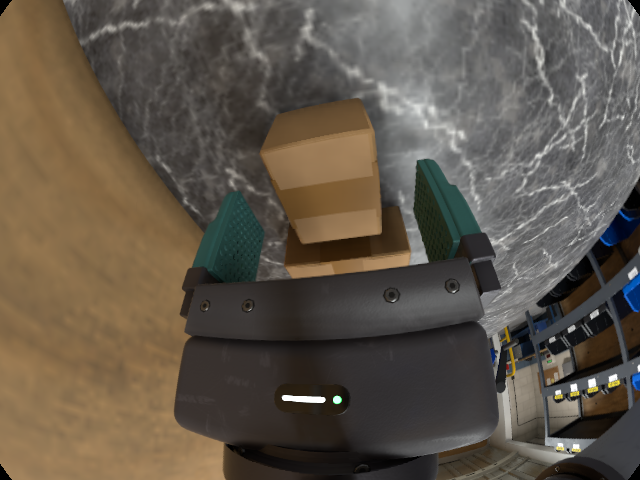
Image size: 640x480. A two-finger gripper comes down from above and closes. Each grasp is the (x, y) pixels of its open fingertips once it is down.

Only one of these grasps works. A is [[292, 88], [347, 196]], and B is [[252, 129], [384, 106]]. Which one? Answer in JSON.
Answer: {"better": "B", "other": "finger_hits_object"}

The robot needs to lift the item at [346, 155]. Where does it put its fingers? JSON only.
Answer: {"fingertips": [[272, 190], [395, 170]]}

